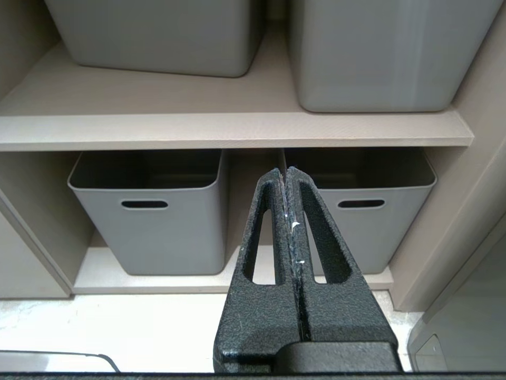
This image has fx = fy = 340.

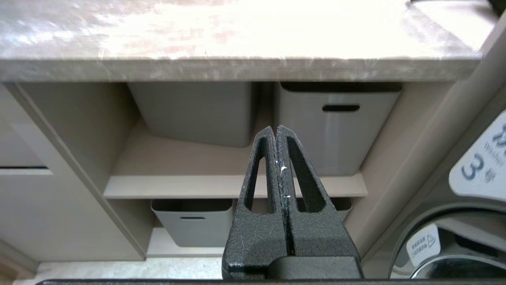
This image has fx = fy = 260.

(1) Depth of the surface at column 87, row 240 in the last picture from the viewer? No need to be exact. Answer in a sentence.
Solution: Its depth is about 84 cm.
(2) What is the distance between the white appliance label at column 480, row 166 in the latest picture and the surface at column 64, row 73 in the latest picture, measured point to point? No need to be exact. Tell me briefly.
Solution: Approximately 61 cm.
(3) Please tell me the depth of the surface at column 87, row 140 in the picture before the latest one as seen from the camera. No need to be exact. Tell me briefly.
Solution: Estimated at 48 cm.
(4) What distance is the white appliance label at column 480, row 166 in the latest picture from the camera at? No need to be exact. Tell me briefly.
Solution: Close to 36 cm.
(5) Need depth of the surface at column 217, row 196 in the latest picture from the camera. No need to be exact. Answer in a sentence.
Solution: The depth is 69 cm.
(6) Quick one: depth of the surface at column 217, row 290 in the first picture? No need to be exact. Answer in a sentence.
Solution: I'd estimate 80 cm.
